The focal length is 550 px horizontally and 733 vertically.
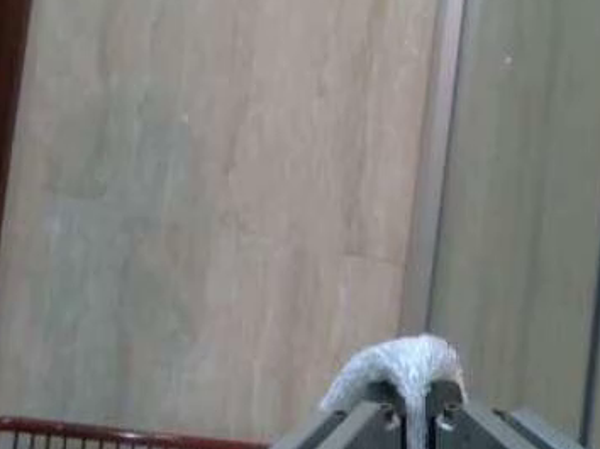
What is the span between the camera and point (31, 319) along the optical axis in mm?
710

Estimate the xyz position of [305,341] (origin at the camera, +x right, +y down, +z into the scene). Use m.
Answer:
(0.011, 0.115, 0.734)

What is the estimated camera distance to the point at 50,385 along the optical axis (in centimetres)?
71.0

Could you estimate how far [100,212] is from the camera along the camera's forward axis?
71.7cm

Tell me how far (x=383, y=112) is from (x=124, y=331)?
0.395 m

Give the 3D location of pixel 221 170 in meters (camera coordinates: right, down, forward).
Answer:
(-0.097, -0.054, 0.728)

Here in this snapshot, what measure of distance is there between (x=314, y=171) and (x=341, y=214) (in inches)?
2.21

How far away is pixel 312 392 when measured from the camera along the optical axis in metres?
0.733

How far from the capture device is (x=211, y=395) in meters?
0.724

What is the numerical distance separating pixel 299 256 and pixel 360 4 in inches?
10.70

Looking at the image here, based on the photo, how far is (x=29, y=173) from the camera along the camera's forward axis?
712 millimetres

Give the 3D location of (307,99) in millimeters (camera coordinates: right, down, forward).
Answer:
(14, -127, 737)

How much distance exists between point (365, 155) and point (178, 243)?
0.257 meters

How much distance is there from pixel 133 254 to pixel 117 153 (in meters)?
0.097

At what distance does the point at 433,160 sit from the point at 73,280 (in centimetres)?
46.5

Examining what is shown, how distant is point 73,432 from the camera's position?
2.281ft

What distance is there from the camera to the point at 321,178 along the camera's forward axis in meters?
0.738

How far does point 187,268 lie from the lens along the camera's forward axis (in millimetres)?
724
